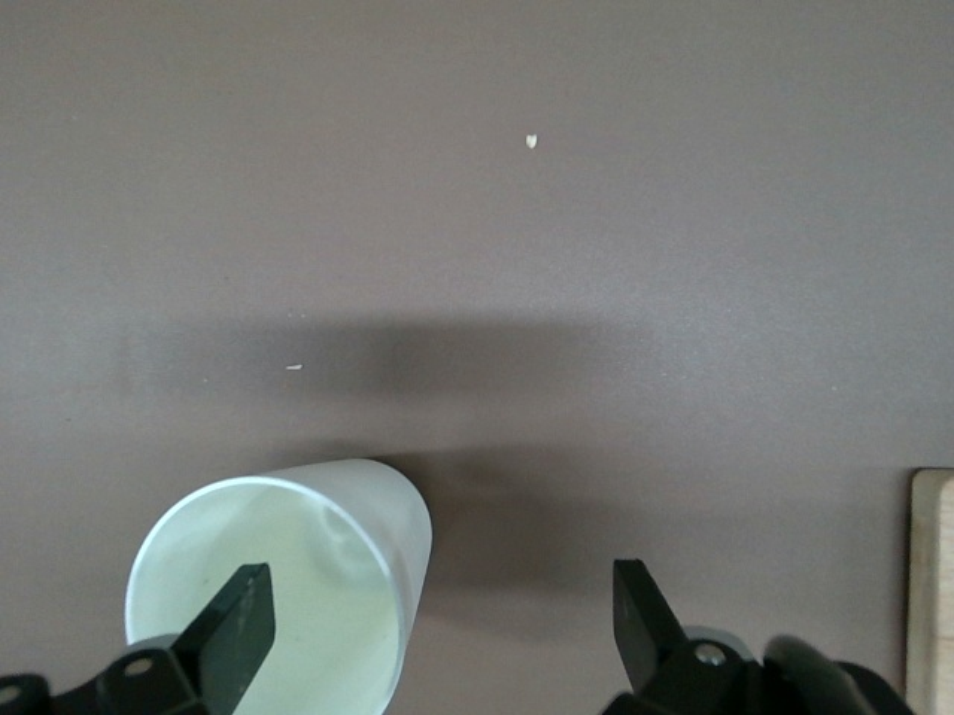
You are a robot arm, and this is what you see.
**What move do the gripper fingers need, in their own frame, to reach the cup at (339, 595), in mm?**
Left 43 millimetres, then down 37 millimetres, then forward 54 millimetres

